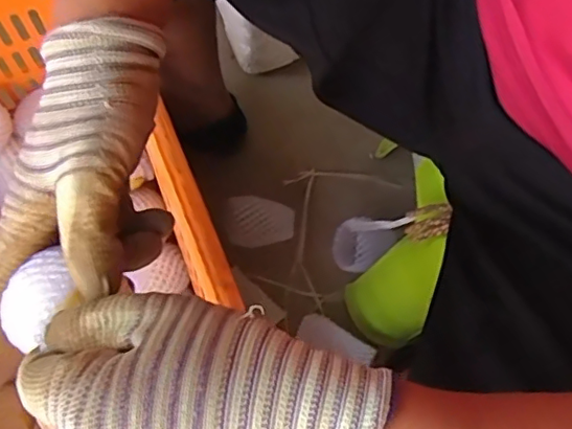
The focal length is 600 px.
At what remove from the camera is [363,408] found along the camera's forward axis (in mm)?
215

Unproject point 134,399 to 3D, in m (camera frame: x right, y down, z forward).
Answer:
(-0.052, 0.063, 0.201)

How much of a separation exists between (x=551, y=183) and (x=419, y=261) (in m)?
0.228

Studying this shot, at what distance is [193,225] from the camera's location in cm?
39.1

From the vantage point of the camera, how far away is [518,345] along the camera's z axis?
344mm

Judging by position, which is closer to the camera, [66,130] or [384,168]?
[66,130]

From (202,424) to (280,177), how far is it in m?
0.544

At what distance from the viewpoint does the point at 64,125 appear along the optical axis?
259mm

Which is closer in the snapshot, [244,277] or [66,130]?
[66,130]

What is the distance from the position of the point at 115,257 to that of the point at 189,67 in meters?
0.404

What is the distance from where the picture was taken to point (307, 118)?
76.6 centimetres

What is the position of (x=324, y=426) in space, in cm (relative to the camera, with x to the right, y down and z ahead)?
(1.4, 7.6, 21.3)

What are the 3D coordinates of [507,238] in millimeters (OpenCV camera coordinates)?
(131, 14, 360)

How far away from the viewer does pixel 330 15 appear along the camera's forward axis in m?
0.417

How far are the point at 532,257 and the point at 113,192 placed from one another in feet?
0.778

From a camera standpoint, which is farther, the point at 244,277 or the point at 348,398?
the point at 244,277

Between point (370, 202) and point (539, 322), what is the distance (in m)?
0.408

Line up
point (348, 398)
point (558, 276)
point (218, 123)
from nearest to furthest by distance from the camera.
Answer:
point (348, 398) → point (558, 276) → point (218, 123)

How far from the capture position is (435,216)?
519 mm

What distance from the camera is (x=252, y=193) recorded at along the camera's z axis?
2.384 ft

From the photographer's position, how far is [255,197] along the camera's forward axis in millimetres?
693

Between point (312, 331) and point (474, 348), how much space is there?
1.002ft

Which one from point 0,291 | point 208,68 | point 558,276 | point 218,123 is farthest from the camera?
point 218,123
